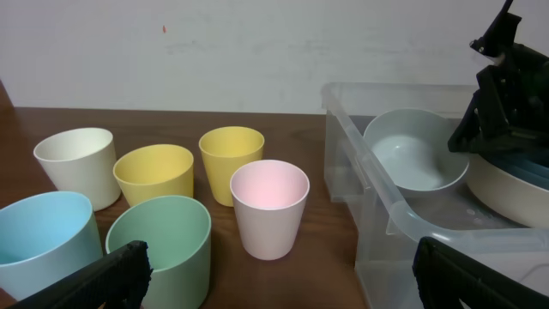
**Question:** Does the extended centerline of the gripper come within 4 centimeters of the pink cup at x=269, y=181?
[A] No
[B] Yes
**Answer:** A

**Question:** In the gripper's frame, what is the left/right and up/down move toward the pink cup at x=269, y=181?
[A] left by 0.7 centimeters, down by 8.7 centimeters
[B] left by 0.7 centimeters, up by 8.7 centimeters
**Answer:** A

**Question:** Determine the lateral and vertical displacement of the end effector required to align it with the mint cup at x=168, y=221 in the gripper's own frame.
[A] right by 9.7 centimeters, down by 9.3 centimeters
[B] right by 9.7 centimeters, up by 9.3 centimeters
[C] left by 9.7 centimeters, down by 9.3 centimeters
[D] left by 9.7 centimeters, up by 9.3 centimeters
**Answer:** C

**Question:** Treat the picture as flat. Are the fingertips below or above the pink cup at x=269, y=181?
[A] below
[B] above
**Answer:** A

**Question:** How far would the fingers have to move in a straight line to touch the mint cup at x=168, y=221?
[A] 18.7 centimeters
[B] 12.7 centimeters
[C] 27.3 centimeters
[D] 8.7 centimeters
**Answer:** A

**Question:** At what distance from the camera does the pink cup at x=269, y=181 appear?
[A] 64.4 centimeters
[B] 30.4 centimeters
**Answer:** B

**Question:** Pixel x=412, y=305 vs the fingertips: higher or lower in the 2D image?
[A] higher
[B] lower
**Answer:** B

